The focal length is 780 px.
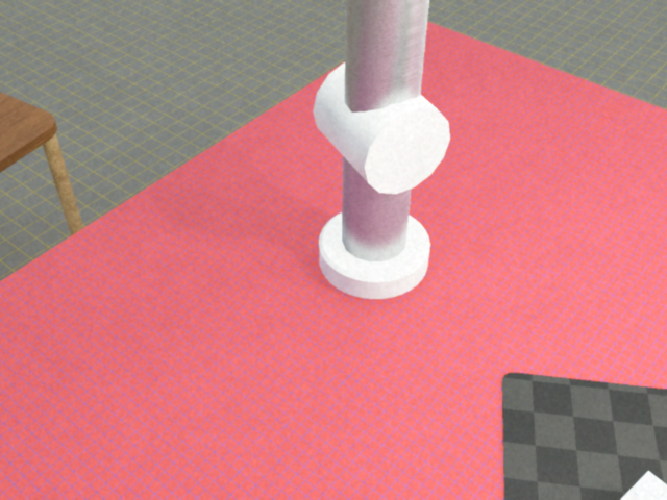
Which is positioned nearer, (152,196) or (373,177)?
(373,177)

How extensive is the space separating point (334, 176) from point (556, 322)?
347mm

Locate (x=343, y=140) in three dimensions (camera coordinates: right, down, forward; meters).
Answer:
(0.010, -0.106, 0.752)

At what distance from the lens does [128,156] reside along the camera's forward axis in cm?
207.3

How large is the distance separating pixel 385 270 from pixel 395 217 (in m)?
0.06

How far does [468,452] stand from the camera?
0.73m

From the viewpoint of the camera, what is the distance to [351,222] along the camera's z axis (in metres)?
0.83

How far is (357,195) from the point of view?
2.628 feet

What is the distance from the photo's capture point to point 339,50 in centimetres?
247.3

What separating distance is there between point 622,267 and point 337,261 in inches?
13.12

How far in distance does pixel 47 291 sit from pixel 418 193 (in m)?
0.46

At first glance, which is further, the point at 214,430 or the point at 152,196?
the point at 152,196

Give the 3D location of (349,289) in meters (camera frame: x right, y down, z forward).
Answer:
(0.018, 0.043, 0.861)

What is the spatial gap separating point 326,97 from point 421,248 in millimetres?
210

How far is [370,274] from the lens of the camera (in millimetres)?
845

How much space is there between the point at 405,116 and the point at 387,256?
0.635 ft

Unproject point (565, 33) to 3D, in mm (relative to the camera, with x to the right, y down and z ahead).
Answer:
(758, -707, 2552)

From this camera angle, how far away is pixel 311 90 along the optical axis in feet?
3.85

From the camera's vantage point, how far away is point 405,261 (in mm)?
859

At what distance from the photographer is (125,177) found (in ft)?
6.59
